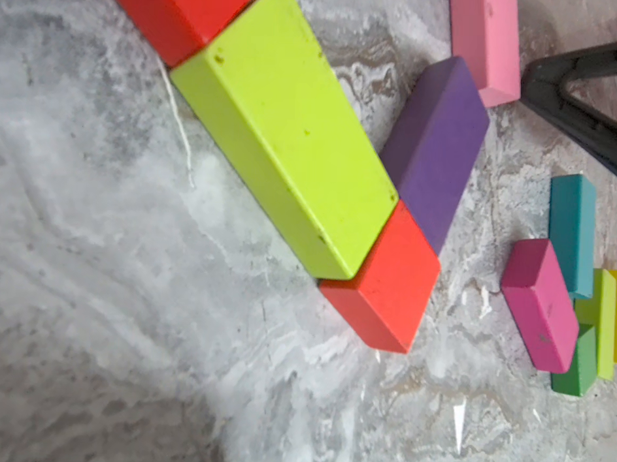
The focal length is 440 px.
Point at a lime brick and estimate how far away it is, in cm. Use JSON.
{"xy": [263, 91], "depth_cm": 9.0}
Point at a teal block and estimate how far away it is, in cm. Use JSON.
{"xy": [572, 197], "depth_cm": 23.2}
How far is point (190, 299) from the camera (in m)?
0.095
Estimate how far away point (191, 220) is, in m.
0.096
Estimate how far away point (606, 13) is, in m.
0.318
